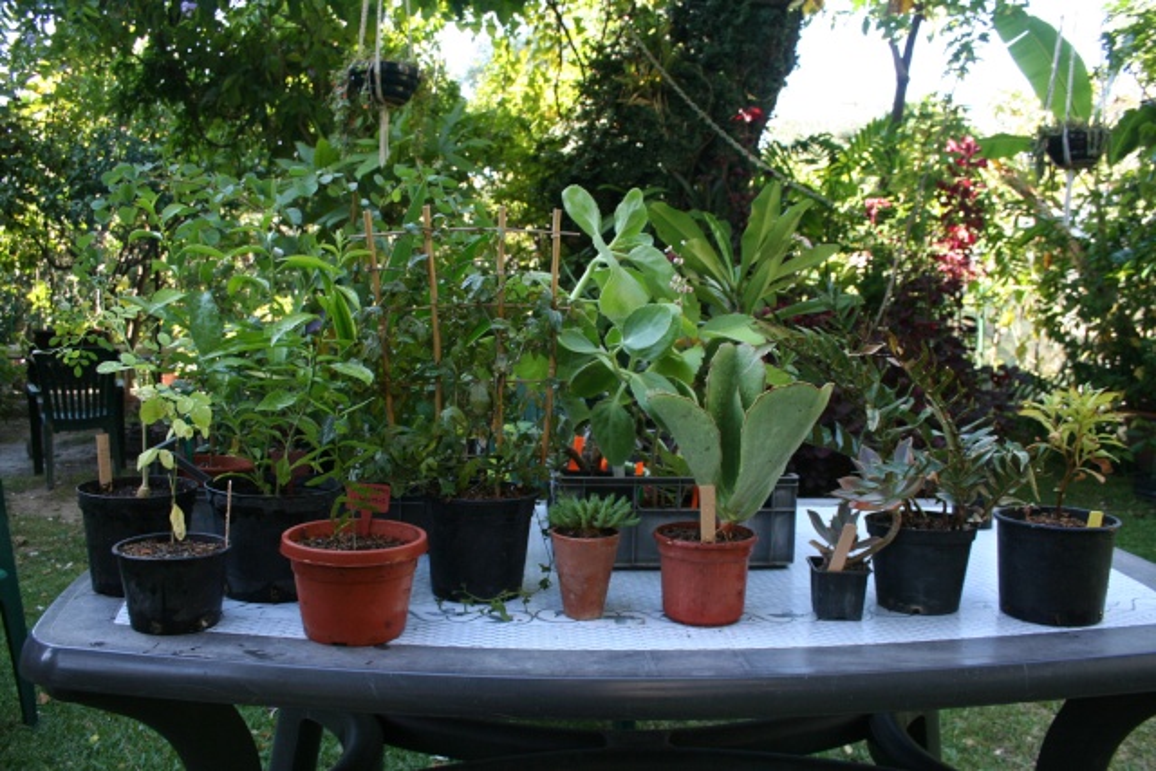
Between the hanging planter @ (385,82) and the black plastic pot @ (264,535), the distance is 1.96 metres.
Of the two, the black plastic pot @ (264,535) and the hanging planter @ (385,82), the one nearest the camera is the black plastic pot.
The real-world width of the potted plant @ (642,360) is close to 0.33 metres.
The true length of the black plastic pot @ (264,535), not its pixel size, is 0.20 metres.
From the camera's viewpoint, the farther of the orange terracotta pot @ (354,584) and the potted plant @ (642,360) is the potted plant.
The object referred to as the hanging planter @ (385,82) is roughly 0.18 metres long.
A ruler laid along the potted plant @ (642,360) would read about 0.61 metres.
